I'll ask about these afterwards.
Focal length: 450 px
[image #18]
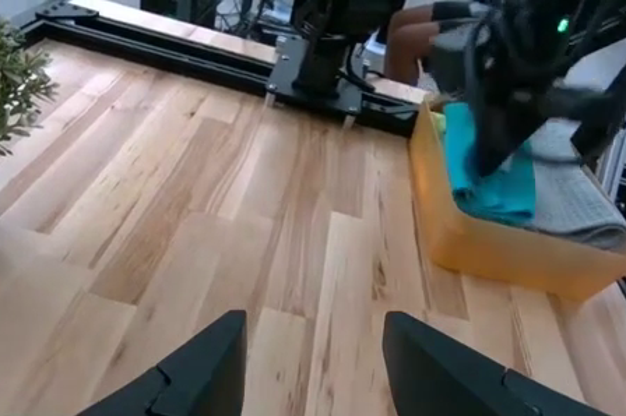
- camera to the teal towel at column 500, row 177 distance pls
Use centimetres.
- 44.5cm.
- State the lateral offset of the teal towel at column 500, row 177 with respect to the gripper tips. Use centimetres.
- 20.5cm right.
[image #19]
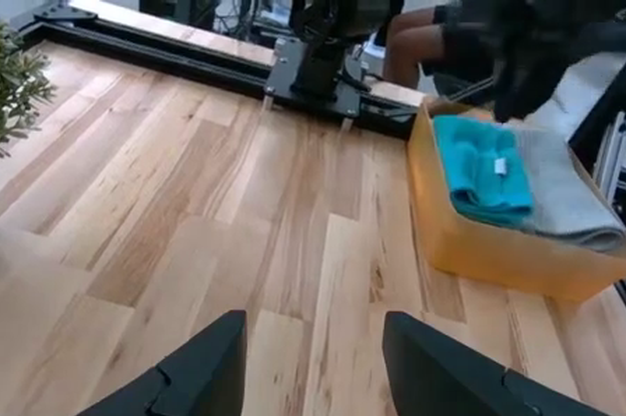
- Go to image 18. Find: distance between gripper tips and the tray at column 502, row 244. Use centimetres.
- 35.3cm.
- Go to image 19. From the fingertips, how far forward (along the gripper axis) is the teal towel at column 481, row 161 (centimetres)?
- 37.8cm.
